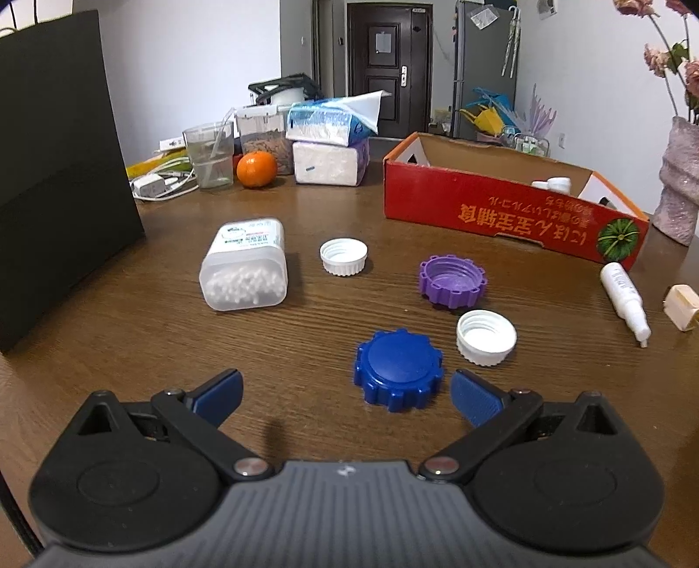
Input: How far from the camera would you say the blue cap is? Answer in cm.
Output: 17.8 cm
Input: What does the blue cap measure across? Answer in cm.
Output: 5.2 cm
